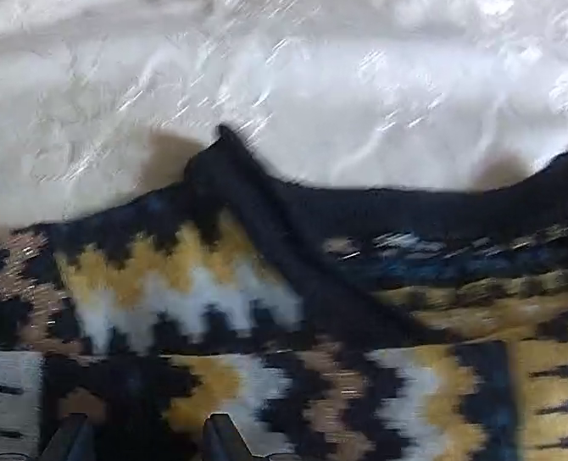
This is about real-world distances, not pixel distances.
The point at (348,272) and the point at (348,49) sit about 12.7 cm from each other.
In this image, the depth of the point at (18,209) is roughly 19.1 cm.
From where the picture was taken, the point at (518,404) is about 18.4 cm away.
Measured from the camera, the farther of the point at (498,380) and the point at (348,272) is the point at (348,272).
